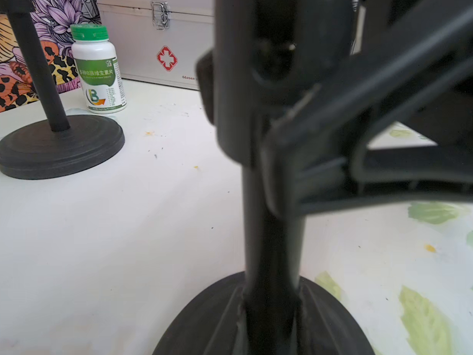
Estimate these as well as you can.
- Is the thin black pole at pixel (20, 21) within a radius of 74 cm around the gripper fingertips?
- yes
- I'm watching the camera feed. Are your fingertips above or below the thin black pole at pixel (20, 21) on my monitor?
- below
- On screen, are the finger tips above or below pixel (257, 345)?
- above
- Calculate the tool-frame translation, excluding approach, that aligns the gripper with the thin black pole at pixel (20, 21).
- 22.4 cm to the left, 8.4 cm up
